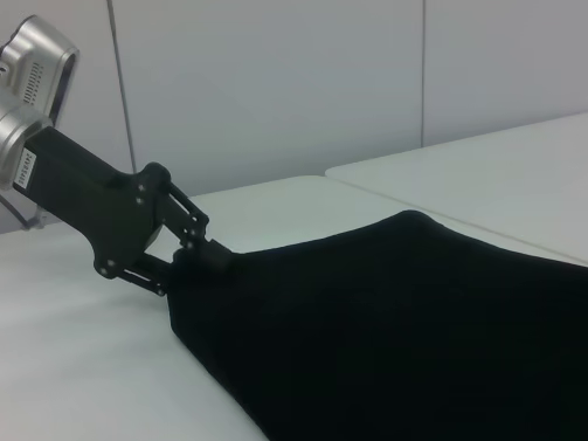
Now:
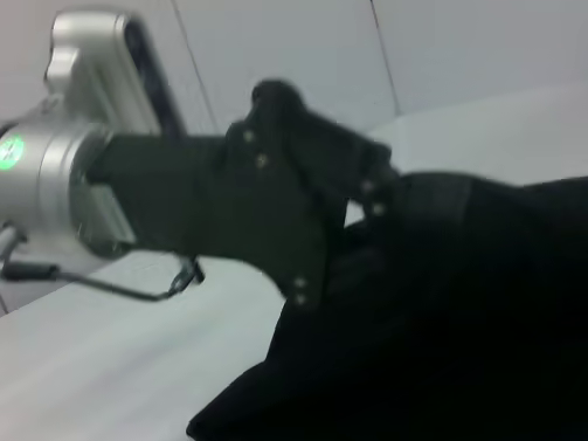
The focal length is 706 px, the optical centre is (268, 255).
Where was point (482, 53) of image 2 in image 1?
out of view
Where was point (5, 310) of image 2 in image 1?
hidden
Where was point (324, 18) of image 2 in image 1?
out of view
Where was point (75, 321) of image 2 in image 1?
hidden
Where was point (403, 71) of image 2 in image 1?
out of view
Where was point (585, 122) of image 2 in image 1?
out of view
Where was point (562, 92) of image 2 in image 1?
out of view
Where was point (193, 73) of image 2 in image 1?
out of view
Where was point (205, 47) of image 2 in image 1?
out of view
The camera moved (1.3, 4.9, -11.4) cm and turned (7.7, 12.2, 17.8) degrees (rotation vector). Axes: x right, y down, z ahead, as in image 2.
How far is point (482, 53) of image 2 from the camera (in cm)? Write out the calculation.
In image 1: out of view, so can't triangulate
Estimated depth ≈ 115.4 cm
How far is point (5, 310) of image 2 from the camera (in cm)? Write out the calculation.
In image 1: hidden, so can't triangulate
Estimated depth ≈ 89.2 cm
